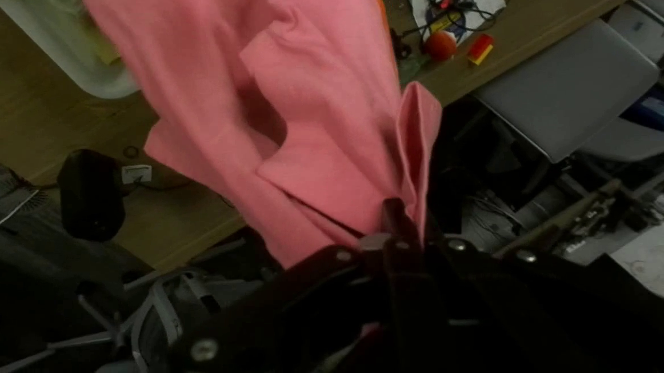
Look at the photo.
Estimate the camera's range to the black speaker at (90,195). Roughly is fine.
Answer:
86 cm
What is the longest dimension of the black speaker at (90,195)? Roughly is fine.
Answer:
20 cm
